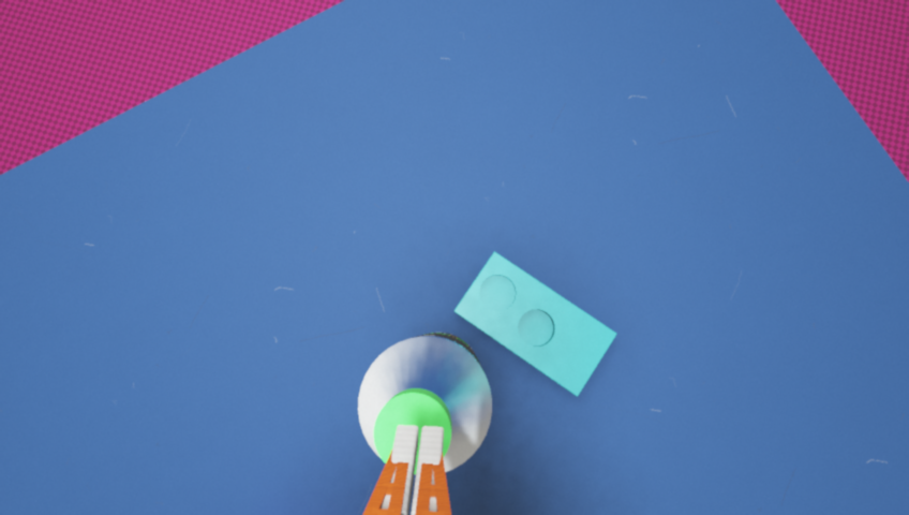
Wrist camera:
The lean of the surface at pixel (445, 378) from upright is 28 degrees.
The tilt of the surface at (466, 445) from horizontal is 62 degrees.
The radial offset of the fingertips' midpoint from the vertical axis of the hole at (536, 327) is 3 in.
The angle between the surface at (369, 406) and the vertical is 28 degrees.
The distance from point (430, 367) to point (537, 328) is 7 in.
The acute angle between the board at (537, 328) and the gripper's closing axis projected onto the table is 32 degrees.
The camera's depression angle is 82 degrees.
